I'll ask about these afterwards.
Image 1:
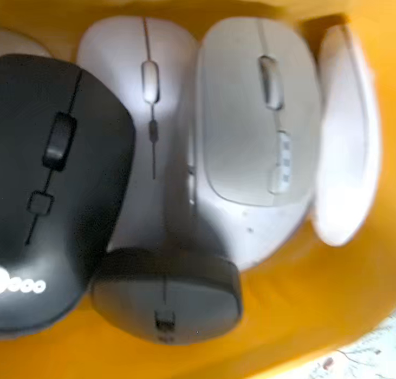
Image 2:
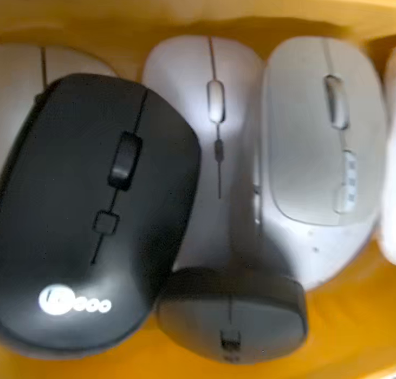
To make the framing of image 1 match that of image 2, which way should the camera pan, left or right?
Left.
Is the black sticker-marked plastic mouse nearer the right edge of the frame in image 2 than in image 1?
Yes.
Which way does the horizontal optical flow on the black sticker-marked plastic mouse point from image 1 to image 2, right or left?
Right.
